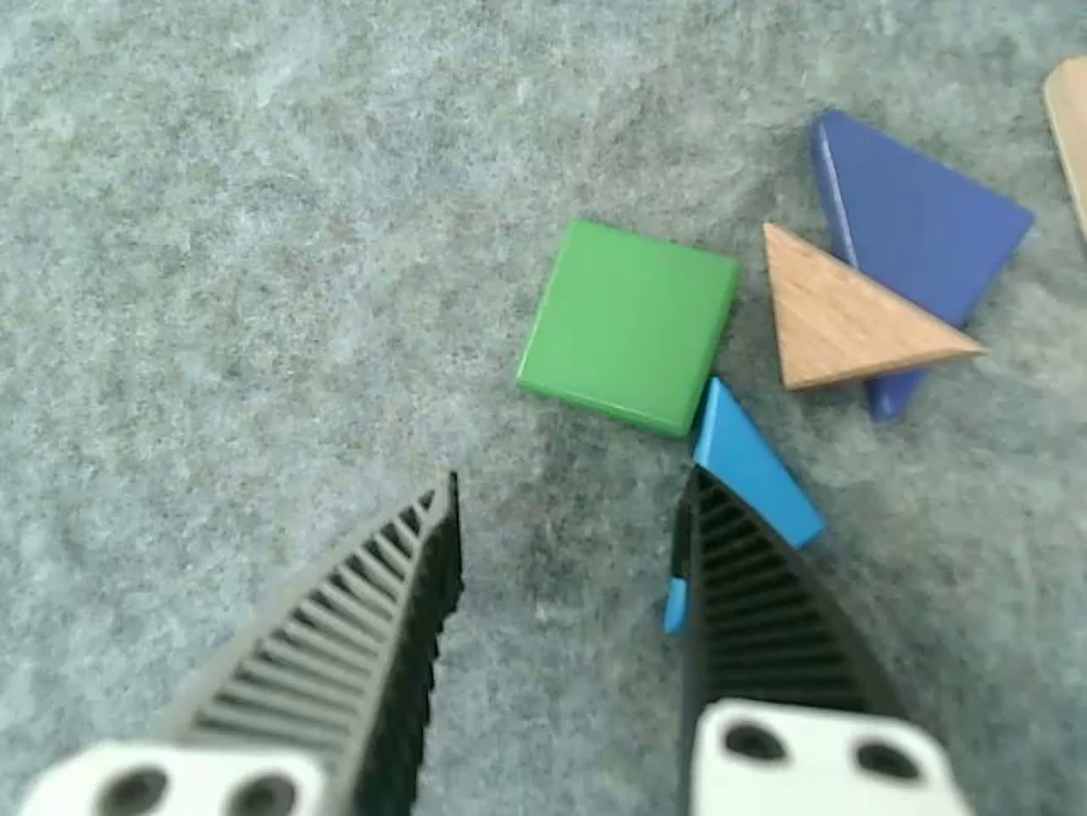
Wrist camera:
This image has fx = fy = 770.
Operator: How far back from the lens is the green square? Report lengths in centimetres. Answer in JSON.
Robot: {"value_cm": 13.6}
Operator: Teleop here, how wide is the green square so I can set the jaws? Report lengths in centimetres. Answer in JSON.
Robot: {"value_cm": 3.1}
